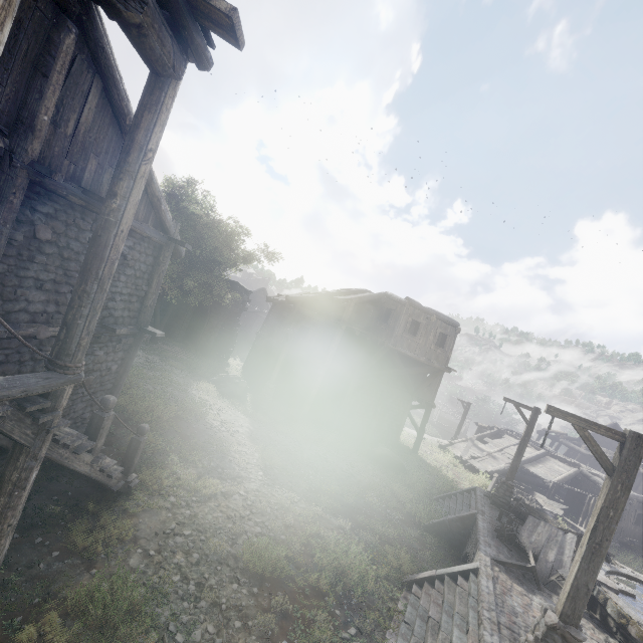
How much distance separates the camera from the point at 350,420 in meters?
21.0

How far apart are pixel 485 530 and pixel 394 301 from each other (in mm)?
12522

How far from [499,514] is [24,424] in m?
15.2

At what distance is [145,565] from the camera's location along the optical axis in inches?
261

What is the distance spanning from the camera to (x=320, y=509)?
11.2 metres

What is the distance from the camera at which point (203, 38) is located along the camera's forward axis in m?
4.78

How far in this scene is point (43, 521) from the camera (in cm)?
664

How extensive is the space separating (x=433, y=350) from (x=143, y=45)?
64.0 feet

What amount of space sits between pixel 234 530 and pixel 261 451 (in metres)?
5.18

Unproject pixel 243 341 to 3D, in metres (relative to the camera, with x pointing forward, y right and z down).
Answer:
(42.16, -10.21, 2.57)

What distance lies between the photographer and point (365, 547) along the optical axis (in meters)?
10.2

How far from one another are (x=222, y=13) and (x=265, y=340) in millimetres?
20255

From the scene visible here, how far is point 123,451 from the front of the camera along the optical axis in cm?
995

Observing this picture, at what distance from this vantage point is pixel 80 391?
852 centimetres

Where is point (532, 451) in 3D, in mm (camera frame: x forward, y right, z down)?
(26312, 17309, 10648)

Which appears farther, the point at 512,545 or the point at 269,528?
the point at 512,545

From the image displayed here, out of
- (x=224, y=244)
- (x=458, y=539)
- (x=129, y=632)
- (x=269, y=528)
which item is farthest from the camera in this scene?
(x=224, y=244)

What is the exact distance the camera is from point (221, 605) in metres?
6.47

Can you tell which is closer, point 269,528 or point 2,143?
point 2,143

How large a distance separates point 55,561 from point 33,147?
739 centimetres

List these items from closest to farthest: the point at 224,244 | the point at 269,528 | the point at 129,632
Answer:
the point at 129,632
the point at 269,528
the point at 224,244

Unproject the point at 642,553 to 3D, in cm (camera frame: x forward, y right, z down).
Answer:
(2188, 2184, 1576)
